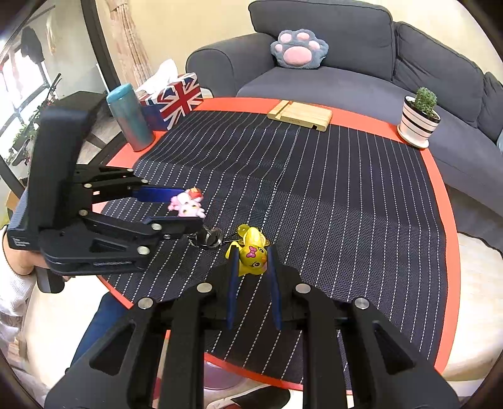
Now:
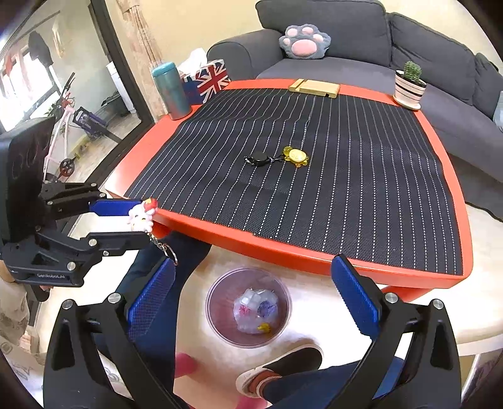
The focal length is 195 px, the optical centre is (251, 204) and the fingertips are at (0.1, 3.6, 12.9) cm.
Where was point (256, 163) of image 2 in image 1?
[201, 246]
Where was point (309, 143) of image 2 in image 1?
[276, 214]
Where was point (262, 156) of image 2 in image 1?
[211, 236]
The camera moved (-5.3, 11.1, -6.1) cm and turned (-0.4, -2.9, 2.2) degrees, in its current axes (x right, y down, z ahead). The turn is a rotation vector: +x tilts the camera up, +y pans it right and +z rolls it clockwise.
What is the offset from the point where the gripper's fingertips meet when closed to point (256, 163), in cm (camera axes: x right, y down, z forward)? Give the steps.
Same point in image 1: (201, 246)
Lens distortion: small
With the camera's turn undone = (201, 246) rotated by (0.4, 2.9, -2.2) degrees = (213, 246)
Shift in y = 246 - 163 = 83 px
Pixels from centre = 246 - 204 = 42 px
Depth = (focal length * move down - pixels from centre * move ahead) / shift = (195 * 11.1 - 42 * (-6.1)) / 83 = (2164.5 - (-256.2)) / 83 = 2420.7 / 83 = 29.2 cm
Right of the camera = (x - centre x) * depth / focal length = (256 - 251) * 29.2 / 195 = 0.7 cm
Down from the camera = (y - centre y) * depth / focal length = (163 - 204) * 29.2 / 195 = -6.1 cm
Offset = (right, down, depth) - fingertips = (0.7, -6.1, 29.2) - (0.1, 3.6, 12.9) = (0.6, -9.7, 16.3) cm
Between the fingers? no
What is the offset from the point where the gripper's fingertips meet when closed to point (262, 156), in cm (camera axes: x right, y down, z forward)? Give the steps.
Same point in image 1: (211, 236)
Lens distortion: small
With the camera's turn undone = (211, 236) rotated by (0.4, 2.9, -2.2) degrees = (222, 236)
Shift in y = 236 - 156 = 80 px
Pixels from centre = 236 - 204 = 32 px
Depth = (focal length * move down - pixels from centre * move ahead) / shift = (195 * 11.1 - 32 * (-6.1)) / 80 = (2164.5 - (-195.2)) / 80 = 2359.7 / 80 = 29.5 cm
Right of the camera ≈ 1.8 cm
Down from the camera ≈ -7.4 cm
Offset = (right, down, depth) - fingertips = (1.8, -7.4, 29.5) - (0.1, 3.6, 12.9) = (1.7, -11.0, 16.6) cm
Between the fingers? no
